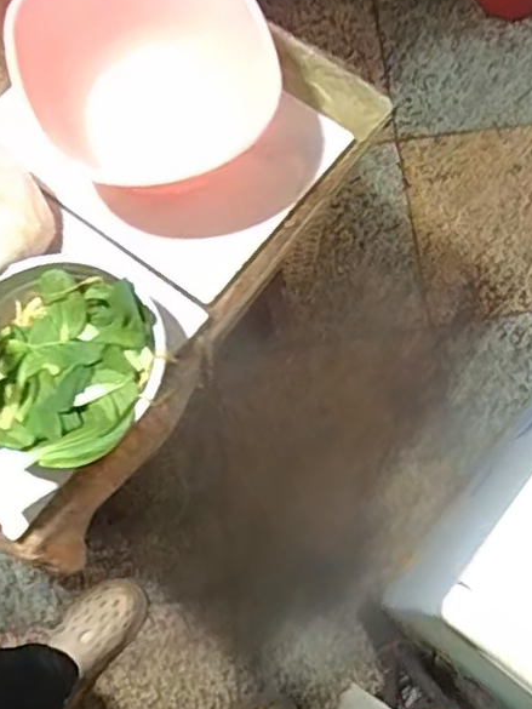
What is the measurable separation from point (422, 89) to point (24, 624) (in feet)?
4.38

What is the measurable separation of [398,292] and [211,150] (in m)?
0.85

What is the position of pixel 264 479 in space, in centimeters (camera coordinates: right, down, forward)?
(0.0, 24.4, 137.3)

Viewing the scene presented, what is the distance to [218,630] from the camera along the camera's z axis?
1.28m

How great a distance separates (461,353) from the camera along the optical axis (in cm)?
140.0

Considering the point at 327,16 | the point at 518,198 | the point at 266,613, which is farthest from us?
the point at 327,16

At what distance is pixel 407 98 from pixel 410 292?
0.44 metres

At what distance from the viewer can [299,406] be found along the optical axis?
1414mm

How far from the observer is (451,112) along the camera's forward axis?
1539 millimetres

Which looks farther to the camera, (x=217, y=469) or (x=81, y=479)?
(x=217, y=469)

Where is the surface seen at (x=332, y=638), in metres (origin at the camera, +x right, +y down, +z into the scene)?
(0.122, 0.516, 1.255)

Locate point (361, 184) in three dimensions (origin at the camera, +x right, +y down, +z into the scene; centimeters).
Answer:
(20.3, -35.1, 150.1)

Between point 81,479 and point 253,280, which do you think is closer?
point 81,479

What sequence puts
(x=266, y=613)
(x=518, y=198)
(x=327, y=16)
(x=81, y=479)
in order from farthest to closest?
(x=327, y=16), (x=518, y=198), (x=266, y=613), (x=81, y=479)

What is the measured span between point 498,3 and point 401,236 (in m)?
0.57

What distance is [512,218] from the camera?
1.46m

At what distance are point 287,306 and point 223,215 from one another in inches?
26.11

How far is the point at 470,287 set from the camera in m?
1.43

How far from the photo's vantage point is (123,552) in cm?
132.7

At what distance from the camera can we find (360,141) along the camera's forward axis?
782mm

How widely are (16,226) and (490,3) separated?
4.337 ft

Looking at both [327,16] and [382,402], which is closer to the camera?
[382,402]

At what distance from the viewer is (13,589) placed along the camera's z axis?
130.9cm
